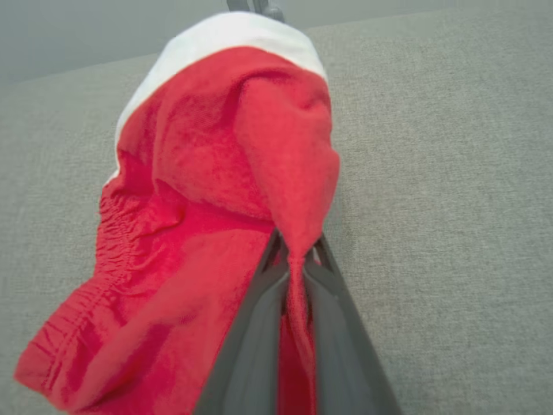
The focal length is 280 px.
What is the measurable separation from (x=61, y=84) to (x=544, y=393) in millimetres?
460

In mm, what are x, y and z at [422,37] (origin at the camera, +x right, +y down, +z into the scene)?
(134, -157, 252)

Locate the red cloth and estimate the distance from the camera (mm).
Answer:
(217, 191), 115 mm

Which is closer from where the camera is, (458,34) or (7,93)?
(458,34)

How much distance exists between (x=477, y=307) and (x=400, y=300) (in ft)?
0.128

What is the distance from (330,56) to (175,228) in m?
0.208

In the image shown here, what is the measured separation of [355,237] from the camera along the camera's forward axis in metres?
0.167

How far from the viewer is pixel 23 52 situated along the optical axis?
1.968 feet

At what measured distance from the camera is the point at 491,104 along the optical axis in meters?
0.199

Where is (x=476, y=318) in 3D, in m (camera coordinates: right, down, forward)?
(0.102, 0.057, 0.140)

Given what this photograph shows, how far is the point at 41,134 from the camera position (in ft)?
0.856

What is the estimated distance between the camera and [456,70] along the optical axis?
0.727 ft

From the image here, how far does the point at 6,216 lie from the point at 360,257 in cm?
26.5

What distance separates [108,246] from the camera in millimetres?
156

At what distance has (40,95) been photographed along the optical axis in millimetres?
301

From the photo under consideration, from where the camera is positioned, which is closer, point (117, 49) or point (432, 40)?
point (432, 40)

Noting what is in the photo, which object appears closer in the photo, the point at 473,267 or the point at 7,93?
the point at 473,267

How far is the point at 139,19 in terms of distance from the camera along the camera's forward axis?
21.54 inches
